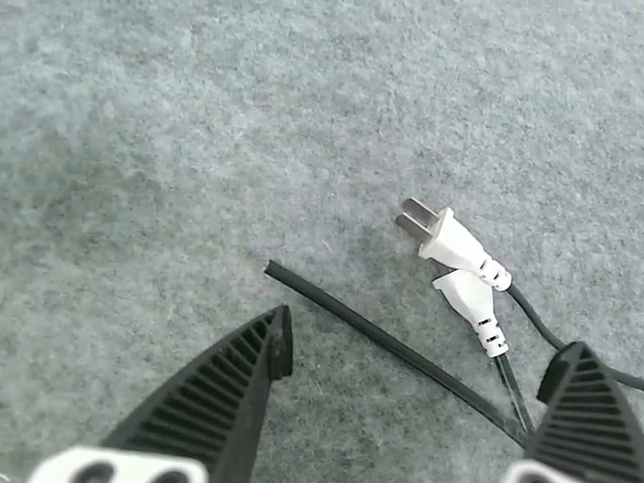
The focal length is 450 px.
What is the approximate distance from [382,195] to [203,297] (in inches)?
3.28

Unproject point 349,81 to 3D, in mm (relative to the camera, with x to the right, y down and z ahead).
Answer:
(8, -72, 204)

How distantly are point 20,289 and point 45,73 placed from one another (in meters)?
0.078

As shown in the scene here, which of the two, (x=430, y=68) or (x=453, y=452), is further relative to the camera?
(x=430, y=68)

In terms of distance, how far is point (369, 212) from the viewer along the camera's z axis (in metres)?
0.184

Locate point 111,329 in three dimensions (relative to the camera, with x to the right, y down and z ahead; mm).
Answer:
(-68, 27, 141)

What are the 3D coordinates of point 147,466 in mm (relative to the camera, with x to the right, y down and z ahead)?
(-30, 36, 73)

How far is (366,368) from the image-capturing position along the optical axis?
16.1 centimetres

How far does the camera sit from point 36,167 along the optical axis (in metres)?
0.150

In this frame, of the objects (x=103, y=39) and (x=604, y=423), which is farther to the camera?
(x=103, y=39)

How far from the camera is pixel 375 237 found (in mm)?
181

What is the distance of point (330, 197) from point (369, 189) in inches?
0.72

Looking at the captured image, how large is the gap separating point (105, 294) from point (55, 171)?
46mm

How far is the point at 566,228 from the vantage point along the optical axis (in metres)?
0.215

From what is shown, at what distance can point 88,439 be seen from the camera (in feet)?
0.425

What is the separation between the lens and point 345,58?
207 millimetres

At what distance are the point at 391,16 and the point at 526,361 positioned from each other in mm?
170

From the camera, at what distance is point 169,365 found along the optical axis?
0.467ft

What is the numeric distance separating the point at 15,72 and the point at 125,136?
0.140 feet

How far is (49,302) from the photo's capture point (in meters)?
0.138

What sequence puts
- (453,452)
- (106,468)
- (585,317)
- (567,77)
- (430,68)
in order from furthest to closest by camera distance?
1. (567,77)
2. (430,68)
3. (585,317)
4. (453,452)
5. (106,468)

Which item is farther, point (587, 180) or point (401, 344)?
point (587, 180)

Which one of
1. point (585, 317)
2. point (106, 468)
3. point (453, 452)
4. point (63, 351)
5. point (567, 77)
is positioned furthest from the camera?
point (567, 77)
